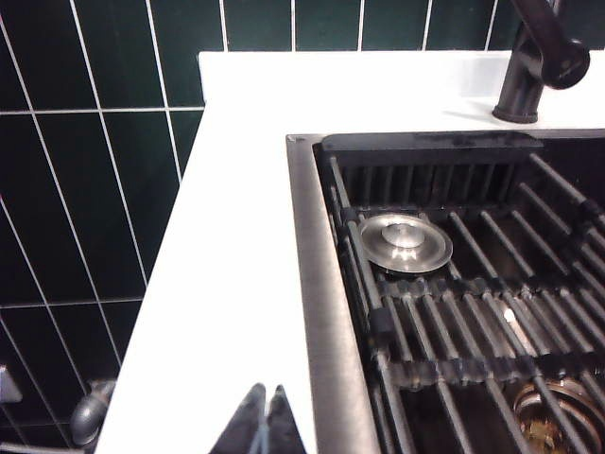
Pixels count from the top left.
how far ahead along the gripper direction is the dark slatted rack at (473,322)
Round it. 7 in.
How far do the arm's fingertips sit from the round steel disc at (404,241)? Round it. 11 in.
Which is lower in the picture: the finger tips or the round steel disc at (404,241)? The finger tips.
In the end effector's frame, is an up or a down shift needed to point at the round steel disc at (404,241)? Down.
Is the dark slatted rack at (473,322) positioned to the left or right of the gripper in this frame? Right.
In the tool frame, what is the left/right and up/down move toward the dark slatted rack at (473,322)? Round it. Right 5 in, down 6 in.
